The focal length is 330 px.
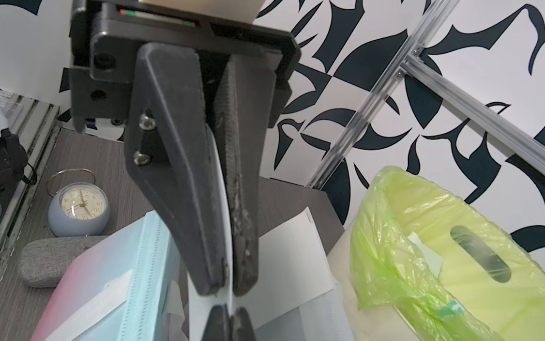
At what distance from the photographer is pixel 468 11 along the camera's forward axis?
2.359 ft

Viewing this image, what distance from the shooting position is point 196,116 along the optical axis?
11.0 centimetres

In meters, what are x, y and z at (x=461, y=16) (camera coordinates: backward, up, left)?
(-0.730, 0.318, -0.412)

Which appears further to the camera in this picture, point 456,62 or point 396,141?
point 396,141

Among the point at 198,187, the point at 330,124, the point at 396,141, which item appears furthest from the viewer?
the point at 330,124

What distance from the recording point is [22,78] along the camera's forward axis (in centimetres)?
60.6

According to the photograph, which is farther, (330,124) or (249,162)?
(330,124)

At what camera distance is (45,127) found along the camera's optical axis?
60.4 cm

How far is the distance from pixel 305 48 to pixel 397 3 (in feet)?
0.73

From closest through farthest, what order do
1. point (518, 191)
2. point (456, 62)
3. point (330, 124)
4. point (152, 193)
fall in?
point (152, 193)
point (518, 191)
point (456, 62)
point (330, 124)

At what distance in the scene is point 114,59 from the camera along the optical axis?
0.385ft

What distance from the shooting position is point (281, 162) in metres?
0.96

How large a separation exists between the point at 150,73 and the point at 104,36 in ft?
0.07

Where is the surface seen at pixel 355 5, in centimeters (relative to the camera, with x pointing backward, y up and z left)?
(-71.0, 34.3, -18.0)

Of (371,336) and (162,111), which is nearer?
(162,111)

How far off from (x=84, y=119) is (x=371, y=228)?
0.34 m

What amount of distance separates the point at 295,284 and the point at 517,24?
0.64m

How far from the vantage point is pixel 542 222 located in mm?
575

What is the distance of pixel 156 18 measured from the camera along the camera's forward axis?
0.403 feet

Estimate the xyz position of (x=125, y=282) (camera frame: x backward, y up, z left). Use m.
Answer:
(-0.263, -0.084, 0.121)

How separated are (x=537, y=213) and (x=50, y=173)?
829 mm

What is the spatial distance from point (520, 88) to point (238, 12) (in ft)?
2.19

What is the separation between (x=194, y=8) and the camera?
13.1cm
